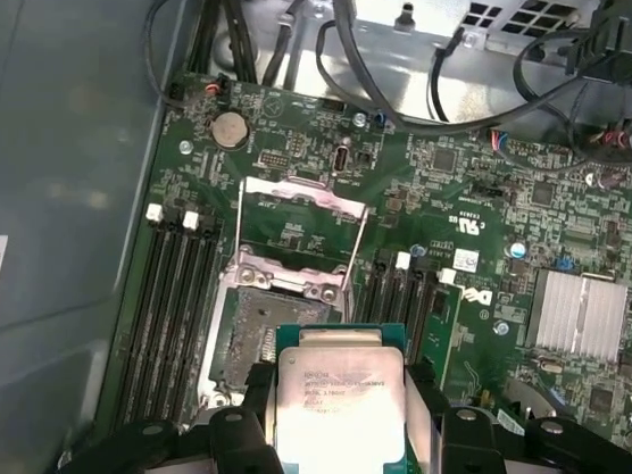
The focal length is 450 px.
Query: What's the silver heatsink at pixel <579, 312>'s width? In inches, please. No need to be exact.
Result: About 2 inches
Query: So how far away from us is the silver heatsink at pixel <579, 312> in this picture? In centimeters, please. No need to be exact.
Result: About 24 centimeters
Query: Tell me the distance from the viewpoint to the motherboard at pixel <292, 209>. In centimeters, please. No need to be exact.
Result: About 26 centimeters
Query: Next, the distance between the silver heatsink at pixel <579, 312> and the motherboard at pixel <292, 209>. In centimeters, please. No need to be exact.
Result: About 16 centimeters
